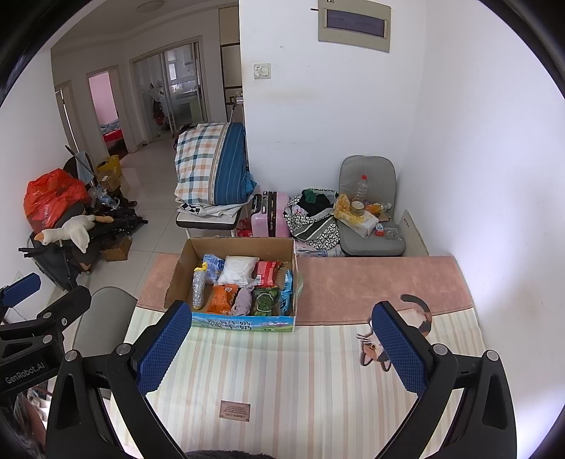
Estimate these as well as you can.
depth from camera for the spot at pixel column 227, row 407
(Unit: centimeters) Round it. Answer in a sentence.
The distance from the camera to the spot at pixel column 227, row 407 is 40 centimeters.
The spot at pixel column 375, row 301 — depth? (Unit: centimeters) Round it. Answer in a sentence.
The depth of the spot at pixel column 375, row 301 is 60 centimeters.
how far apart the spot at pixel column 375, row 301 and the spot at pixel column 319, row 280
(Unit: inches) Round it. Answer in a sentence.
A straight line from the spot at pixel column 375, row 301 to the spot at pixel column 319, row 280 would be 7 inches long.
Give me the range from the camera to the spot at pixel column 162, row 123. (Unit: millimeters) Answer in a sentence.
From the viewpoint of this photo, the spot at pixel column 162, row 123 is 3817 millimeters away.
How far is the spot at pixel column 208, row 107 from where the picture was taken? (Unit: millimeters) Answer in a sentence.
From the lens, the spot at pixel column 208, row 107 is about 3211 millimeters away.
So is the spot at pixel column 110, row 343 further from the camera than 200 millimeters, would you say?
Yes.
